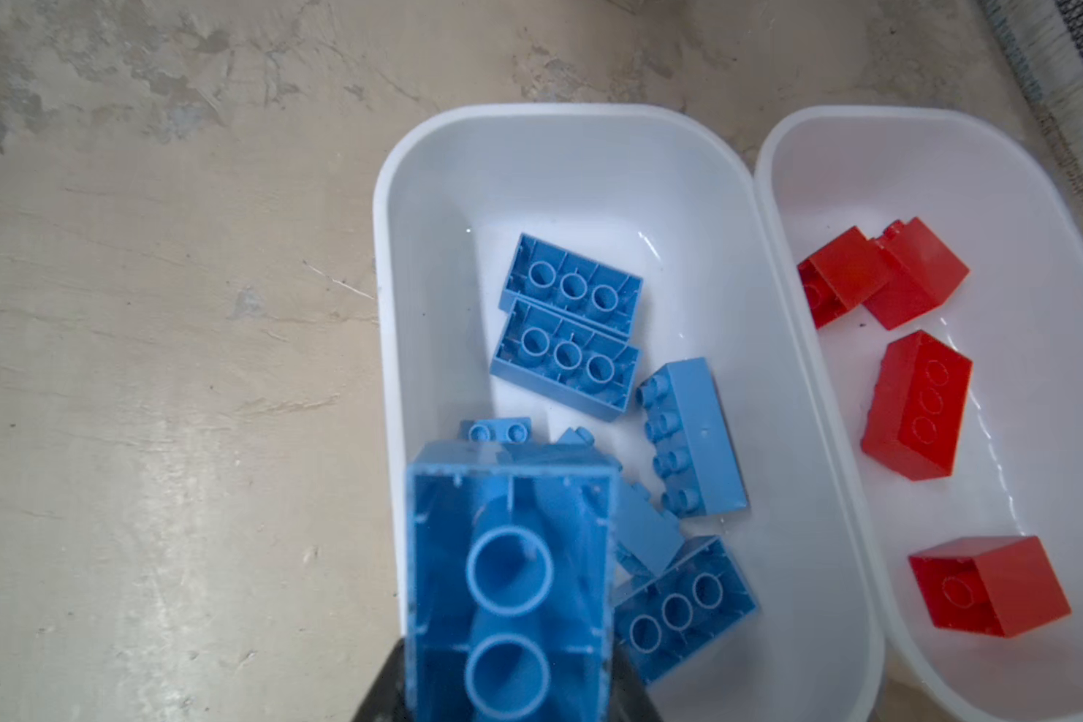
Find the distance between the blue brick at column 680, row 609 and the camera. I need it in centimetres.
20.5 centimetres from the camera.

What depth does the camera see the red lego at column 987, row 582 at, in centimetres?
I'd estimate 21.2 centimetres.

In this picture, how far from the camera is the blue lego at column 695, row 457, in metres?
Looks like 0.212 metres.

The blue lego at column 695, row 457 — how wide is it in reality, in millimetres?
Looks like 32 millimetres.

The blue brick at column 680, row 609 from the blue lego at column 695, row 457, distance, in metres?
It's about 0.059 metres.

